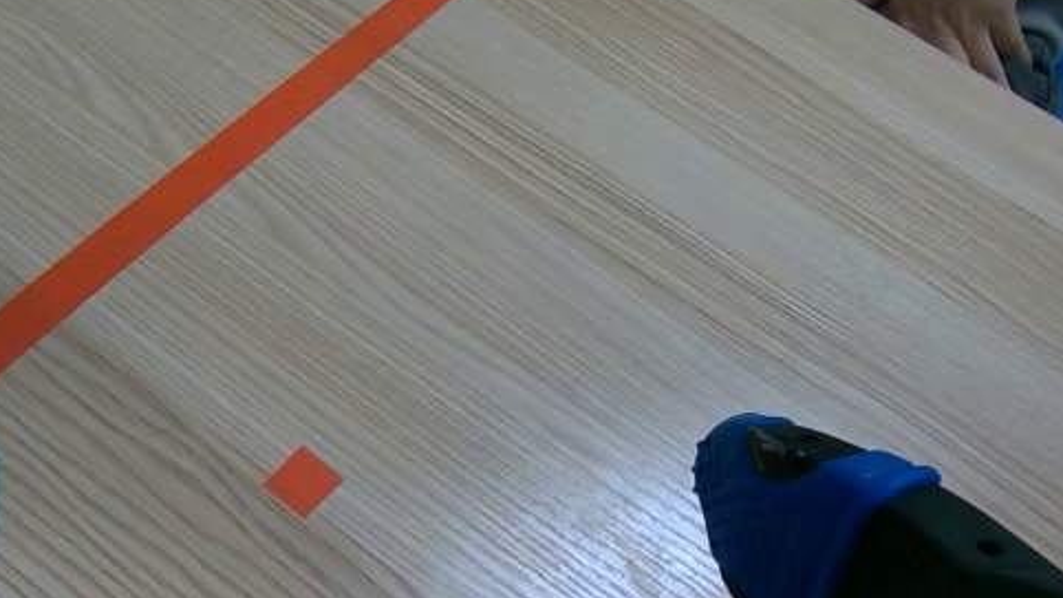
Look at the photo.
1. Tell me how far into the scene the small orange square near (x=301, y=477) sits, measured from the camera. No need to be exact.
30 cm.
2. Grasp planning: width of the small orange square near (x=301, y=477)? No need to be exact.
2 cm.
